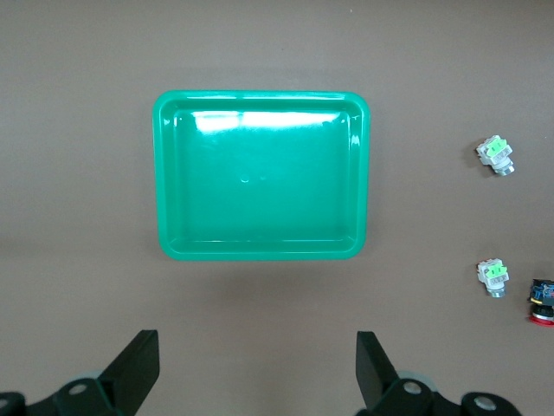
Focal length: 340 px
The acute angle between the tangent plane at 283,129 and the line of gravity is 89°.
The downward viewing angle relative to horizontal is 80°.
